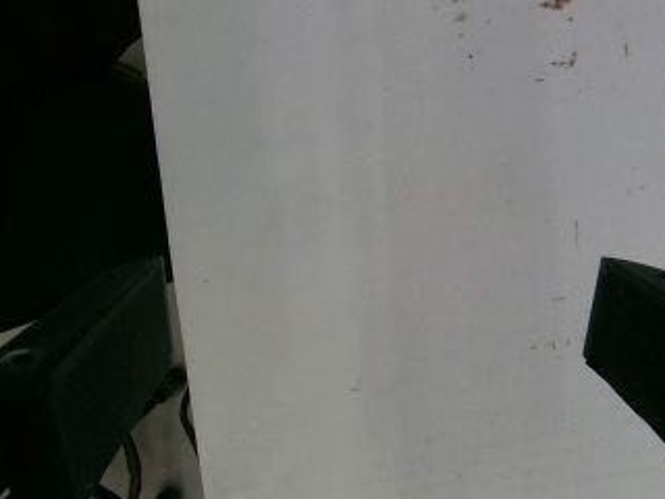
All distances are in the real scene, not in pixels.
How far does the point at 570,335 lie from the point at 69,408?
270mm

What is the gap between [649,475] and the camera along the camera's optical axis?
26.8 centimetres

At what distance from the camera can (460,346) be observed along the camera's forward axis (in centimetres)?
26.7

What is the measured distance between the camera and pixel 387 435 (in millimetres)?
273

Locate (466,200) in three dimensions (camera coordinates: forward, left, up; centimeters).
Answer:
(26.2, -7.8, 2.8)

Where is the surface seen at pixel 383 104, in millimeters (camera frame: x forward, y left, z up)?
(260, -29, 83)

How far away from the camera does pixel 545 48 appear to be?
0.836 feet

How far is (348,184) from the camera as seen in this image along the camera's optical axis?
0.264 metres

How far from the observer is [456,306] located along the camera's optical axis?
0.266m

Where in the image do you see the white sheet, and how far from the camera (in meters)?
[416,258], 0.265 meters

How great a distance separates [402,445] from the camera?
273 millimetres

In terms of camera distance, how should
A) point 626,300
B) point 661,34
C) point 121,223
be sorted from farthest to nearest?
point 121,223 > point 661,34 > point 626,300

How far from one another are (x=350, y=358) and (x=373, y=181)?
0.347ft

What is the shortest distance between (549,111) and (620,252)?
92mm

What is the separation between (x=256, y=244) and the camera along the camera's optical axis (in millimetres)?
268

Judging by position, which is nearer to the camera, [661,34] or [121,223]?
[661,34]

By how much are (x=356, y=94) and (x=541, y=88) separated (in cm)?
10.6

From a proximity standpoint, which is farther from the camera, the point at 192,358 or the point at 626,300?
the point at 192,358
